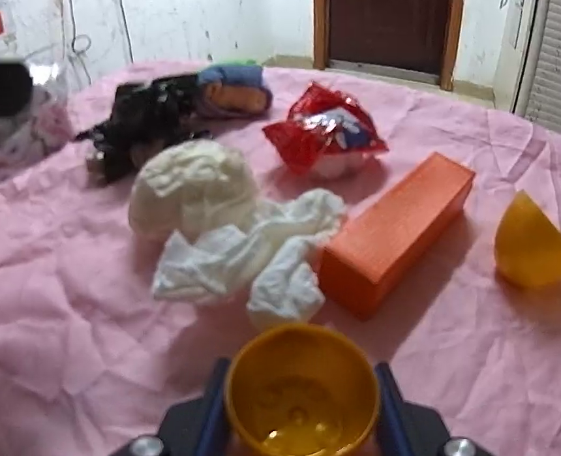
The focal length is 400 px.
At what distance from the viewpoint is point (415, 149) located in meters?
0.231

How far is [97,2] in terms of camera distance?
43.66 inches

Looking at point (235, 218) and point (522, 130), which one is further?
point (522, 130)

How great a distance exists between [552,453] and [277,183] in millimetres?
173

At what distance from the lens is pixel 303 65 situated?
8.373 ft

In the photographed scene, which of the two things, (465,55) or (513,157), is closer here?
(513,157)

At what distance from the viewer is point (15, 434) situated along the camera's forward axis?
106 millimetres

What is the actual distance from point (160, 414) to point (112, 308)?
0.052 meters

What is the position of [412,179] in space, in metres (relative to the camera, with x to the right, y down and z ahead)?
(0.057, -0.022, 0.167)

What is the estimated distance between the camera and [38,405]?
0.116 m

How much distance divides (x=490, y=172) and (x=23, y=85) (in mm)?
228

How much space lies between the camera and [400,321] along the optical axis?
14.0 centimetres

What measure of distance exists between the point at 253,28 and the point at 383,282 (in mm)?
2447

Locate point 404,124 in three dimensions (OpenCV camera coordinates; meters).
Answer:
(0.081, -0.070, 0.251)

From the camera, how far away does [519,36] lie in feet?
5.027

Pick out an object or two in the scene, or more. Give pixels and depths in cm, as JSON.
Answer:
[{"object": "orange box", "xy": [393, 233], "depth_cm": 14.2}, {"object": "cream paper ball", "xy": [191, 191], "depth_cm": 15.2}, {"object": "yellow-orange cup", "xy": [302, 410], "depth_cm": 10.5}, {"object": "red wrapper", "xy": [328, 129], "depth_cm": 19.4}]

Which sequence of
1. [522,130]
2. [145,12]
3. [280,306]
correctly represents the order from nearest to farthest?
[280,306]
[522,130]
[145,12]

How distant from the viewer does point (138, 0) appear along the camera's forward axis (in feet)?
4.244
